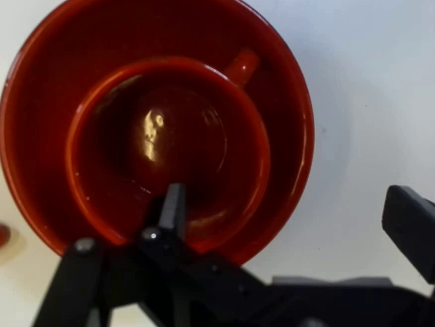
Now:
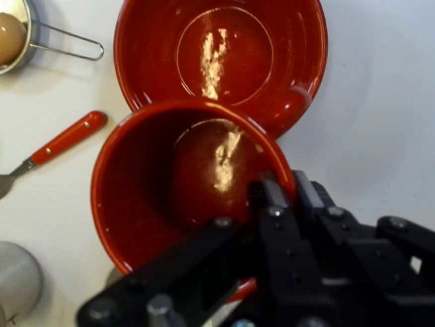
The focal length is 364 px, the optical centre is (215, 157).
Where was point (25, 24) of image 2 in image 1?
out of view
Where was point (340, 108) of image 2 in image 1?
[322, 184]
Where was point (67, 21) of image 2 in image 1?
out of view
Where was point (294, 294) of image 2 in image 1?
on the gripper
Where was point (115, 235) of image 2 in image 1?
moved
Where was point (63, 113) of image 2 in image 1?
out of view
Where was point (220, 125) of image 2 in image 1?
hidden
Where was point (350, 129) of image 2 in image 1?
[337, 208]
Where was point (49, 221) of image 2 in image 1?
out of view
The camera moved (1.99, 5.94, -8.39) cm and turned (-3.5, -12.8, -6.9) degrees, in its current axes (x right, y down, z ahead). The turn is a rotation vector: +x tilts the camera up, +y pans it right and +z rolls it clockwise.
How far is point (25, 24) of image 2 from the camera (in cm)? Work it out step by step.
Same point in image 1: out of view, so can't triangulate
Depth ≈ 34.8 cm
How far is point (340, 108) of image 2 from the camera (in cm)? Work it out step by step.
Same point in image 1: (322, 184)
Lens distortion: small
Corrected for the turn = (322, 184) rotated by (3.5, 12.8, 6.9) degrees = (414, 182)
Shift in x = 414 - 340 = 74 px
Pixels from centre = 414 - 215 = 199 px
Depth = (focal length × move right - pixels from centre × move ahead) / shift = (364 × 1.99 - 199 × (-8.39)) / 74 = (724.36 - (-1669.61)) / 74 = 2393.97 / 74 = 32.4 cm
